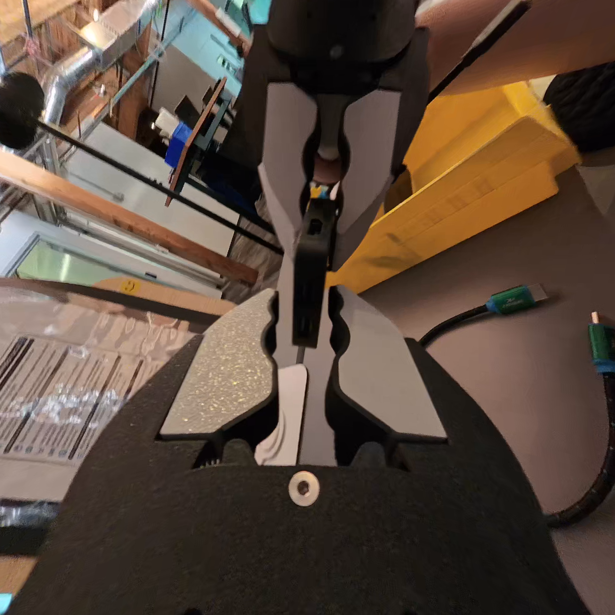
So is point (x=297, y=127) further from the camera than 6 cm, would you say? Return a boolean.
True
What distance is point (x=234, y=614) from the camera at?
Point (x=234, y=614) sits about 3.6 cm away.
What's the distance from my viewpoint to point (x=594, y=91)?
It's roughly 22.8 cm from the lens.
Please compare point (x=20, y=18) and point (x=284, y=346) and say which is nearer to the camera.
Looks like point (x=284, y=346).
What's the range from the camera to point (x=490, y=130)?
Somewhere near 32.5 cm.
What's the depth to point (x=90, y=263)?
I'd estimate 354.5 cm.
